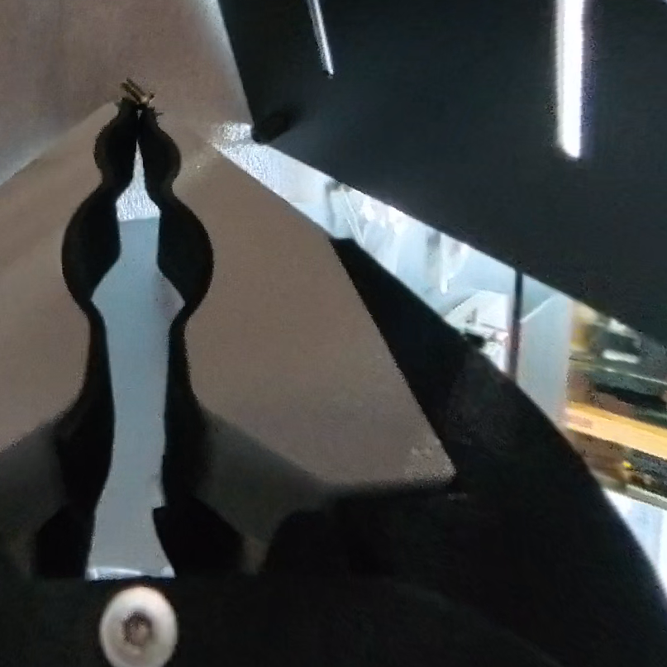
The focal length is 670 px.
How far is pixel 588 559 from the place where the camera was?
0.07 m

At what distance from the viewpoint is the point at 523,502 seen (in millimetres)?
75

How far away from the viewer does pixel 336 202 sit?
24.5cm

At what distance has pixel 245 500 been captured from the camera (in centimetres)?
7.7

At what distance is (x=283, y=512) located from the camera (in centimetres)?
7.5

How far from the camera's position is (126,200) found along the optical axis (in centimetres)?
14.9

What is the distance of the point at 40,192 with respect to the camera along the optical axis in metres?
0.09

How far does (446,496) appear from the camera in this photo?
7.4cm

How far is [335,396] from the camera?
0.260ft
